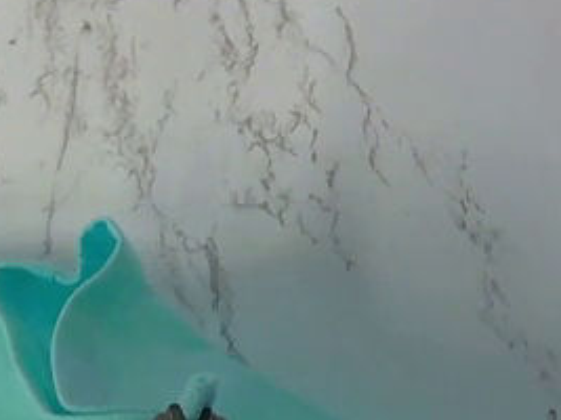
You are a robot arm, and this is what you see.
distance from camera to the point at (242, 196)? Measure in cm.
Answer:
31.8cm.
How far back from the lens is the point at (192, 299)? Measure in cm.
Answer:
31.5cm.
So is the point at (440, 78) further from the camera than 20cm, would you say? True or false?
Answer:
True.
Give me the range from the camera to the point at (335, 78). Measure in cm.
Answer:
31.7cm.
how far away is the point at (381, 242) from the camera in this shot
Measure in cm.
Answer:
30.0cm.
